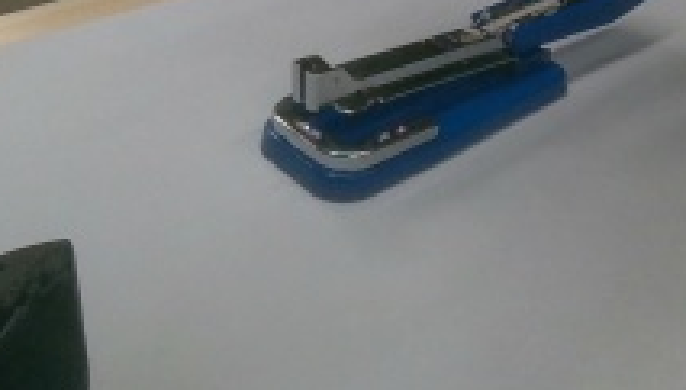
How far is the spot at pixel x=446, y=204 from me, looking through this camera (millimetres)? The camera sees the spot at pixel x=446, y=204 at a depth of 248 mm.
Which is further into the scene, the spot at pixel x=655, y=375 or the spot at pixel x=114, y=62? Between the spot at pixel x=114, y=62 and the spot at pixel x=655, y=375, the one that lies farther from the camera is the spot at pixel x=114, y=62.
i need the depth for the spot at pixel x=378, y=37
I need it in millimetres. The distance between the camera and the spot at pixel x=378, y=37 comes out to 362 mm.
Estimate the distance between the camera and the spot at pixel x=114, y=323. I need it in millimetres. The z-distance from the camera to the spot at pixel x=114, y=323 is 203 mm.
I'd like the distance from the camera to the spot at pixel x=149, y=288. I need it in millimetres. The camera sees the spot at pixel x=149, y=288 at a depth of 215 mm.
